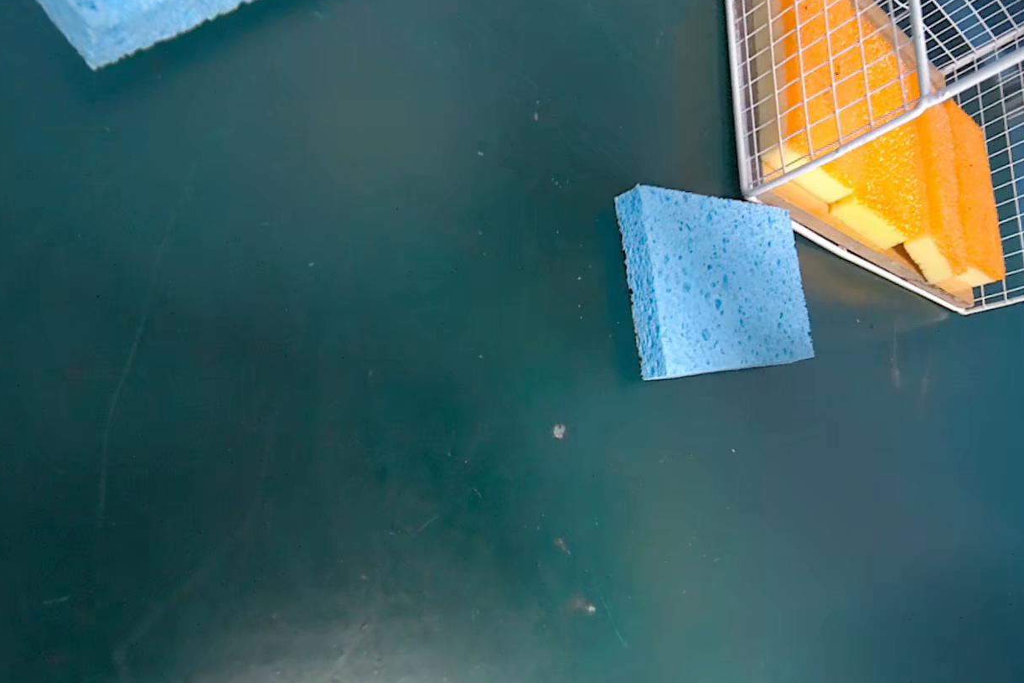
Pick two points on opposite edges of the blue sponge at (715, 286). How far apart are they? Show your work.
Real size ≈ 7.2 cm
Edges: (702, 196), (728, 369)
Size in pixels = √((728 − 702)² + (369 − 196)²) = 175 px
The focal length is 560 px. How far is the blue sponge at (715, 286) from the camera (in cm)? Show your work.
Depth = focal length × real size / size in pixels = 560 × 7.2 / 175 = 23.0 cm
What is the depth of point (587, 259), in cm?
22.5
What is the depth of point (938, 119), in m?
0.37
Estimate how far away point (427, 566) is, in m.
0.17
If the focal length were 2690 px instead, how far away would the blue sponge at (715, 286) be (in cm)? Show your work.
Depth = focal length × real size / size in pixels = 2690 × 7.2 / 175 = 110.7 cm
